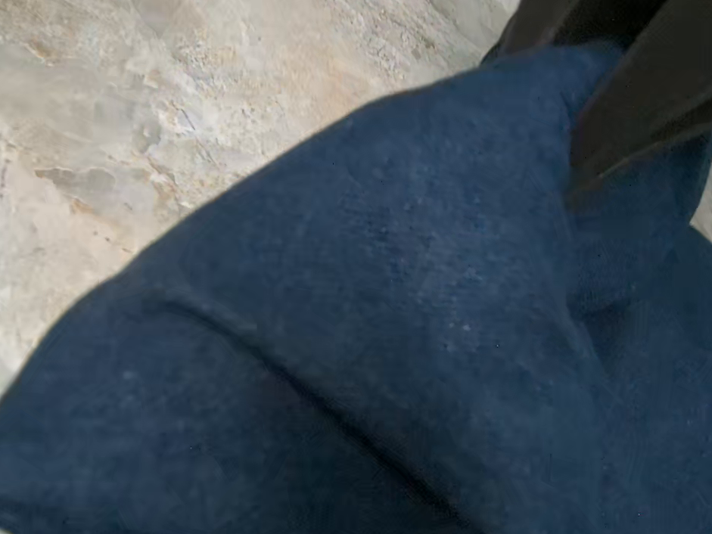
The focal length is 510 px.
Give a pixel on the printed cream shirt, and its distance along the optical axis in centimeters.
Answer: not in frame
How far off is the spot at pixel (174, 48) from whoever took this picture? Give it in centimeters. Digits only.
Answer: 18.3
